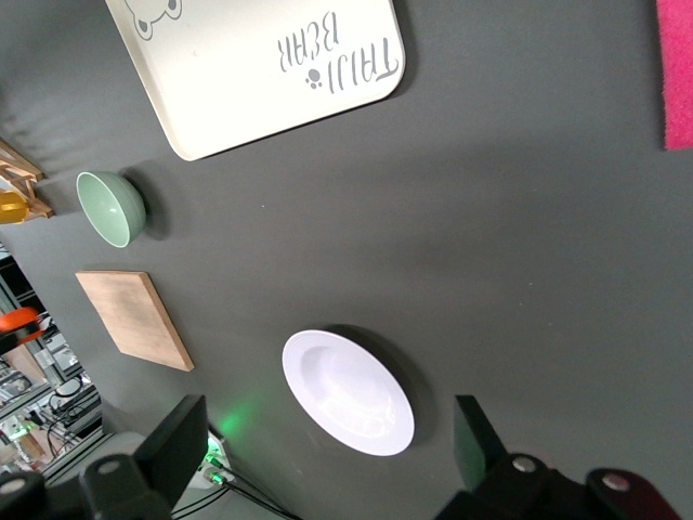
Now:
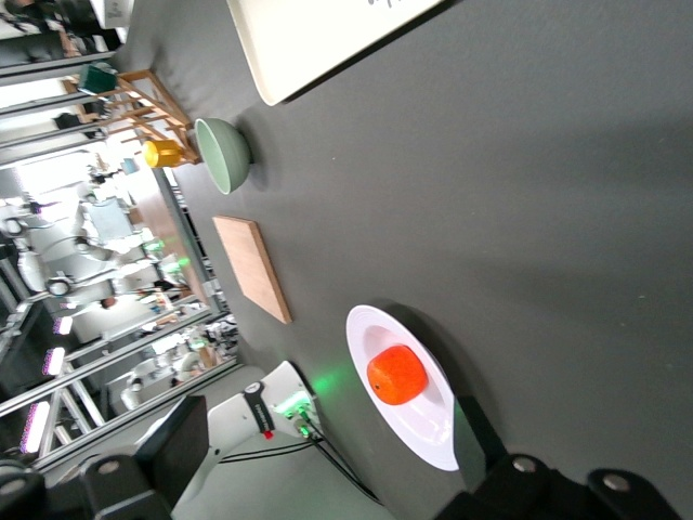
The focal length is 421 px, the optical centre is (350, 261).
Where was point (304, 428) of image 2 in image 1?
[217, 475]
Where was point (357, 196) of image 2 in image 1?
[290, 237]
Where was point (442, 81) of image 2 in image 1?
[379, 148]
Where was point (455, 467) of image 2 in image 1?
[402, 447]
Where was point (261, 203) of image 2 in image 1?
[158, 252]
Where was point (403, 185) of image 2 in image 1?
[340, 225]
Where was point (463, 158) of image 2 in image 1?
[398, 202]
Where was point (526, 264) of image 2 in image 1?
[451, 273]
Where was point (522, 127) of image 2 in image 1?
[445, 180]
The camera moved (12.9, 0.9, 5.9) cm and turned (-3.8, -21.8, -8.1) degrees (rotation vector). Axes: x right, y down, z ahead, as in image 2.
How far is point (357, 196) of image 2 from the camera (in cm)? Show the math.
Same point in image 1: (290, 237)
Lens distortion: small
Without the rotation = (290, 237) rotated by (3.8, 21.8, 8.1) degrees = (458, 211)
Disparity in x = 458 − 357 = 101 px
Pixels from centre = 458 − 350 = 108 px
Depth = (focal length × move right − pixels from centre × move ahead) / disparity = (421 × 12.9 − 108 × 5.9) / 101 = (5430.9 − 637.2) / 101 = 4793.7 / 101 = 47.5 cm
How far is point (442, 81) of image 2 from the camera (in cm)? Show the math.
Same point in image 1: (379, 148)
Lens distortion: small
Without the rotation = (379, 148) rotated by (3.8, 21.8, 8.1) degrees = (576, 120)
Disparity in x = 576 − 442 = 134 px
Pixels from centre = 576 − 350 = 226 px
Depth = (focal length × move right − pixels from centre × move ahead) / disparity = (421 × 12.9 − 226 × 5.9) / 134 = (5430.9 − 1333.4) / 134 = 4097.5 / 134 = 30.6 cm
